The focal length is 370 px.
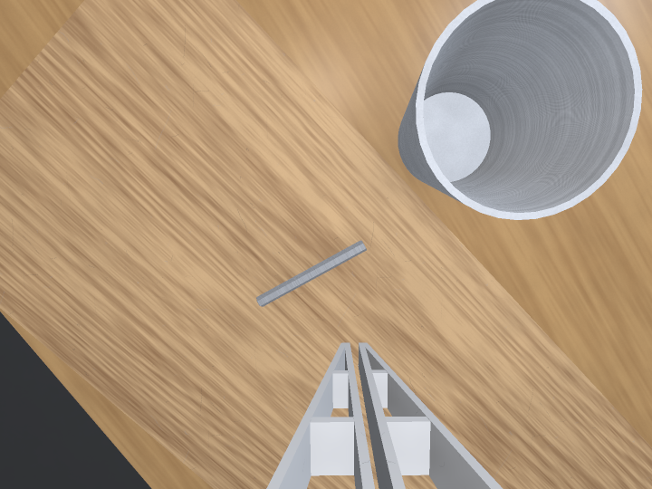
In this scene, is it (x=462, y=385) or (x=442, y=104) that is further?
(x=462, y=385)

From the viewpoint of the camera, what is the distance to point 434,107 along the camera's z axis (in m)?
0.238

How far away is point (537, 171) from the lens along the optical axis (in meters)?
0.188

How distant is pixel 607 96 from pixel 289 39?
17.8 centimetres

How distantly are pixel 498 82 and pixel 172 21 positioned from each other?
0.666 ft

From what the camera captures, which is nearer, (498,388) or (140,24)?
(140,24)

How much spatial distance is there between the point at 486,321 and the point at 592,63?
0.172m

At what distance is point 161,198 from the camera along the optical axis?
0.249 m

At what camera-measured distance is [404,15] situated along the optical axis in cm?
23.4

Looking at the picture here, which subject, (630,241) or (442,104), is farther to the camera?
(630,241)

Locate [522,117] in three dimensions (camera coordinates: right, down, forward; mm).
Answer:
(112, -73, 210)

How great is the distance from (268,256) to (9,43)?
21.3 cm

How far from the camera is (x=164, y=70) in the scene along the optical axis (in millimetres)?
237

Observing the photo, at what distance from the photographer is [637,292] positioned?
0.265m

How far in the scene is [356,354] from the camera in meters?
0.269

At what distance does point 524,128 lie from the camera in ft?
0.687

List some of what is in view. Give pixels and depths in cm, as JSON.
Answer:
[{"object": "cup", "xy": [523, 106], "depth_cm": 20.6}]

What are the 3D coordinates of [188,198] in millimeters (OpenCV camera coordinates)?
(-93, -31, 250)
